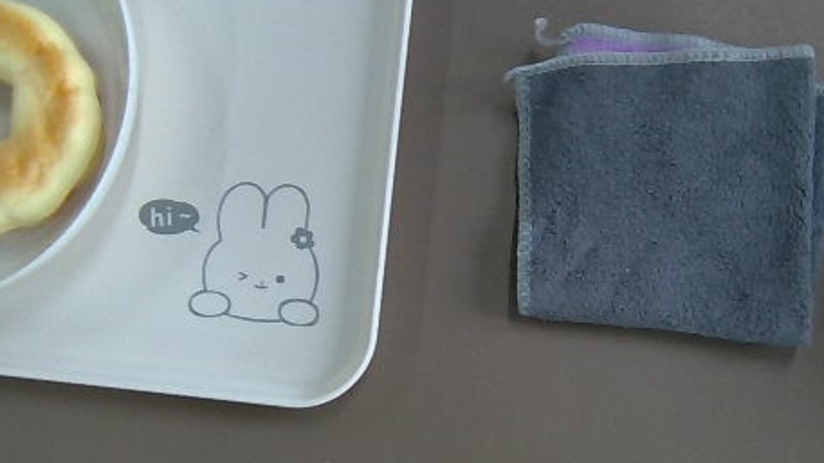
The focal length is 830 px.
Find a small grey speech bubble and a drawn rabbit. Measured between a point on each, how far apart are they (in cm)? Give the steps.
Small grey speech bubble: at (172, 213), depth ≈ 37.8 cm
Drawn rabbit: at (264, 256), depth ≈ 37.2 cm
Offset in the image plane ≈ 4.7 cm
Depth offset = 37.8 - 37.2 = 0.6 cm
Straight-line distance = √(offset in the image plane² + depth offset²) = √(4.7² + 0.6²) = 4.7 cm
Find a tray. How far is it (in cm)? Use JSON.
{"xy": [283, 47], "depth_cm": 37.7}
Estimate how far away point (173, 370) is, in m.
0.372
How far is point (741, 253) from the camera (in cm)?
34.5
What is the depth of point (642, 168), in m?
0.353
